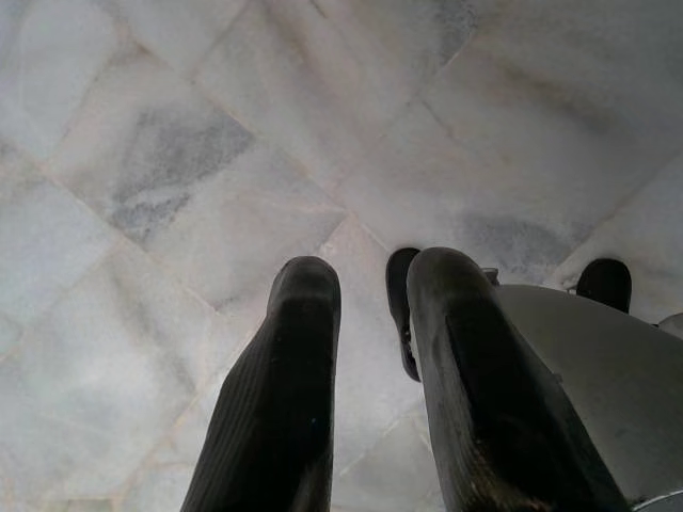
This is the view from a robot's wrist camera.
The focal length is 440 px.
(1) What's the range from the camera to the point at x=77, y=202?
a) 360 mm
b) 657 mm
Solution: b)
(2) Under 500 mm from the camera, the pale tiled floor at x=161, y=160?
a) No
b) Yes
Solution: a)
(3) I want to know how far the point at x=212, y=26 is from the camera.
a) 300 mm
b) 638 mm
Solution: b)
(4) Give me the depth of the point at x=391, y=404.
a) 638 mm
b) 140 mm
c) 298 mm
d) 1364 mm
Solution: a)
(5) Work out how far the point at x=561, y=46 is from the camera's viewpoint.
a) 600 mm
b) 276 mm
c) 127 mm
d) 58 mm
Solution: a)
(6) The point at x=289, y=56 is how far from the camera?
a) 201 mm
b) 630 mm
c) 356 mm
d) 1116 mm
Solution: b)
(7) If I drew a straight line from the point at x=561, y=46 to the pale tiled floor at x=161, y=160, how long would it be?
a) 859 mm
b) 597 mm
Solution: b)
